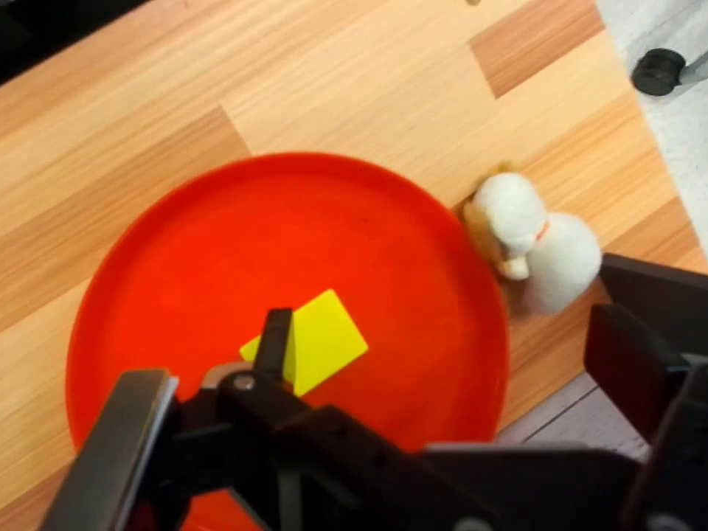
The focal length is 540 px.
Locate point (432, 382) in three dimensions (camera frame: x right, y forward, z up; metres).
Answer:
(0.037, 0.252, -0.055)

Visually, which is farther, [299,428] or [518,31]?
[518,31]

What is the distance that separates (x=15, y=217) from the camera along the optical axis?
21.5cm

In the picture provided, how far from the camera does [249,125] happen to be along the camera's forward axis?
22.9 cm

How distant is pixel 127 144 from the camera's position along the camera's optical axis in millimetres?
220

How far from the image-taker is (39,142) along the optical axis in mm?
213

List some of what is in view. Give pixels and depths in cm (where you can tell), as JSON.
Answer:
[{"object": "plate", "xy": [189, 228], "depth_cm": 22.5}, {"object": "yellow block", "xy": [326, 336]}]

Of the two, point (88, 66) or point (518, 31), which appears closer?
point (88, 66)

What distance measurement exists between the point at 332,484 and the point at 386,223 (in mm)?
167

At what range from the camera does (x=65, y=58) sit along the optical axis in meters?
0.212

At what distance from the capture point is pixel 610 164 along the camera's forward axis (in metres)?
0.265

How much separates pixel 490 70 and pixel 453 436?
16.9cm

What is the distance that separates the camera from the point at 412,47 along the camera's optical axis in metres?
0.239

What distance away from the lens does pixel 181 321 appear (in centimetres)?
22.9

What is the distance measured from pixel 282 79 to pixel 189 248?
8.2cm

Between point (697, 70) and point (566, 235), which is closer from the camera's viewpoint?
point (566, 235)

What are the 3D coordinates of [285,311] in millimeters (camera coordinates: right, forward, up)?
(-19, 149, -13)
